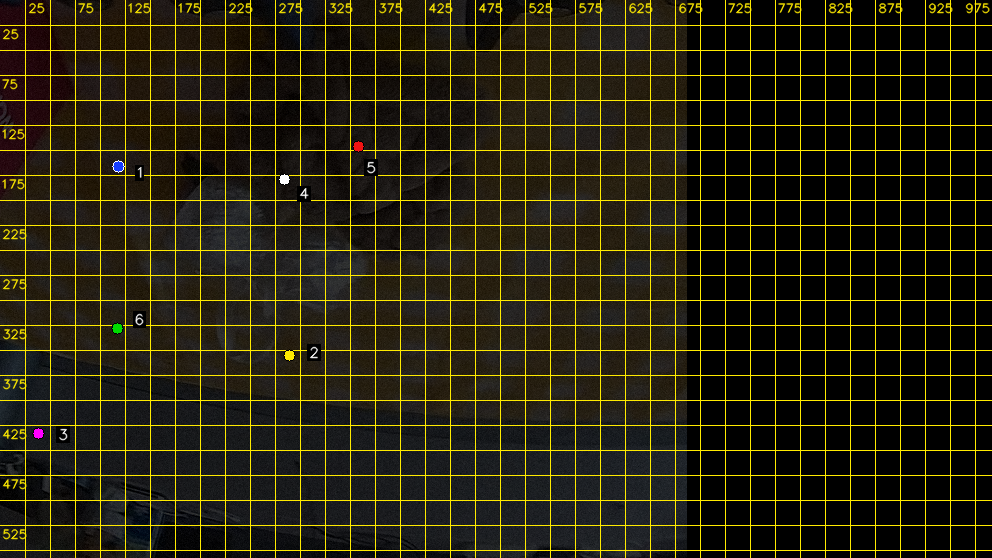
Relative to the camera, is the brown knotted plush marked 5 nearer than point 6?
Yes.
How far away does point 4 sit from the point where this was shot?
~25.8 cm.
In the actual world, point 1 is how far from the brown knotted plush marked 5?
~18.6 cm.
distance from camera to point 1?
~35.0 cm.
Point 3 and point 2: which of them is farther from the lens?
Point 3.
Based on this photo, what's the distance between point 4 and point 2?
~27.6 cm.
